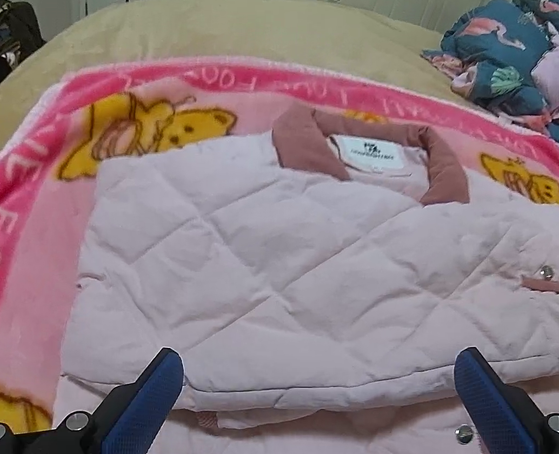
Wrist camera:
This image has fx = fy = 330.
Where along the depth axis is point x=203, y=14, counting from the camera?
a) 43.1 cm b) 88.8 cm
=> b)
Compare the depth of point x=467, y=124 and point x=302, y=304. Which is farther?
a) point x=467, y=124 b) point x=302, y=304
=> a)
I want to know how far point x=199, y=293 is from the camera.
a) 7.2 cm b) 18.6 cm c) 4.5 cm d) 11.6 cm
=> b)
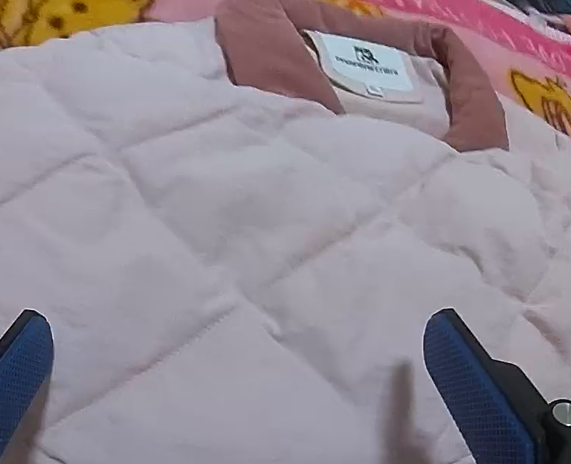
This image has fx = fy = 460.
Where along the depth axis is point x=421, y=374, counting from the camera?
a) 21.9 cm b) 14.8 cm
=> b)
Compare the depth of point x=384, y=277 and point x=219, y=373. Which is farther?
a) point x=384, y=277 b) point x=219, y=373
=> a)
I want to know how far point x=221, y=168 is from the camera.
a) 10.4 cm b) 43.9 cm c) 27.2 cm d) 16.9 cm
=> d)
